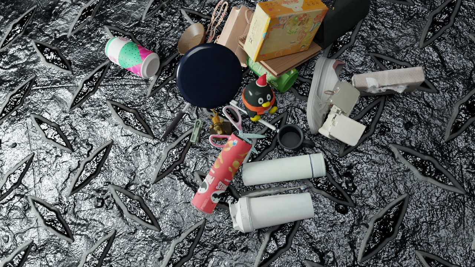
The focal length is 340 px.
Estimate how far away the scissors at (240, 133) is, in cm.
99.4
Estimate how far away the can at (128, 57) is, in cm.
110.3
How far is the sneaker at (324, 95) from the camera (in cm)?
96.4
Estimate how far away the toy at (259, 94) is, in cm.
98.7
